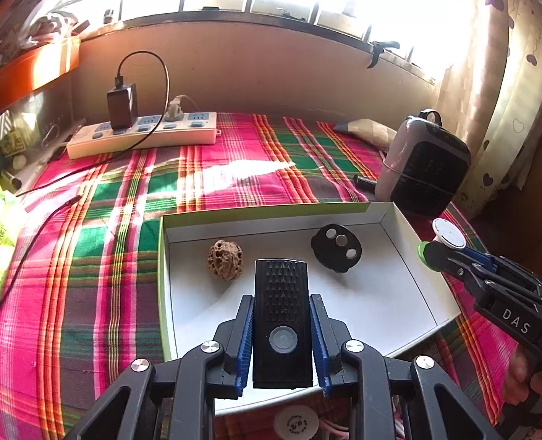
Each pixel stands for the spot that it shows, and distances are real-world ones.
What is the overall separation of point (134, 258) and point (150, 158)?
168 mm

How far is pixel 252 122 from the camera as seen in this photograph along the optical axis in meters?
0.418

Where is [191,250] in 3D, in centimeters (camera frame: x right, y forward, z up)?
(-7.0, 19.5, -2.6)

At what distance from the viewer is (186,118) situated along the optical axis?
33.5cm

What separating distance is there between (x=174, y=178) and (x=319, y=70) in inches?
16.33

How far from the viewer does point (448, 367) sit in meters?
0.146

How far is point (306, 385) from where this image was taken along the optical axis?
0.281ft

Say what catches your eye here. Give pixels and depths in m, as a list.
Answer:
- power strip [142,134]: 0.292 m
- shallow white box [356,303]: 0.187 m
- black remote [282,318]: 0.103 m
- walnut [225,258]: 0.166 m
- black disc [335,248]: 0.201 m

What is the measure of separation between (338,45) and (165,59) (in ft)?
1.217

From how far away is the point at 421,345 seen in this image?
0.164m

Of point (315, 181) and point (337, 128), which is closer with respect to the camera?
point (315, 181)

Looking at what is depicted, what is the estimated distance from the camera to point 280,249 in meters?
0.214

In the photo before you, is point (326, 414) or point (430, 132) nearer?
point (326, 414)

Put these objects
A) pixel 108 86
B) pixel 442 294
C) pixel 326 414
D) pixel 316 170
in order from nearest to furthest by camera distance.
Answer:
pixel 326 414 → pixel 442 294 → pixel 316 170 → pixel 108 86

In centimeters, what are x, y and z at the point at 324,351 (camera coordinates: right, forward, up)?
(1.9, 7.2, -4.6)

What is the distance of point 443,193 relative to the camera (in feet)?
0.818

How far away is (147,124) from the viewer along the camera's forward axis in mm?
312

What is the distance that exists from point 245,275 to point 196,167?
16.3cm
